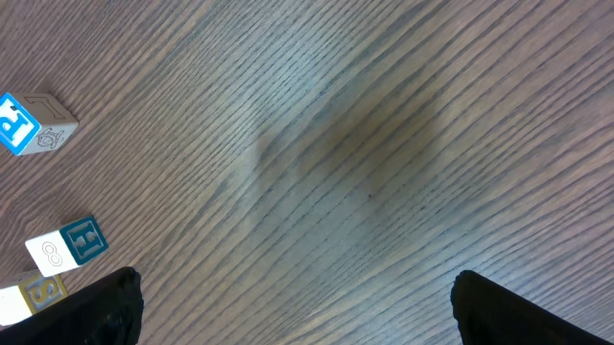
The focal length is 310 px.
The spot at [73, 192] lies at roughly 9.5 inches from the camera.
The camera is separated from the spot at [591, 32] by 7.0 inches.
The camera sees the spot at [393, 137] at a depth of 8.0 inches.
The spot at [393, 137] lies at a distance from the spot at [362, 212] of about 2.2 inches.
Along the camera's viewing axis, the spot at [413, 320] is 9.1 inches out.
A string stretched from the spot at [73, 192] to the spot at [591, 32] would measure 14.4 inches.
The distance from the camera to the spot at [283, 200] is 8.8 inches.
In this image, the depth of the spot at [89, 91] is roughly 8.7 inches.
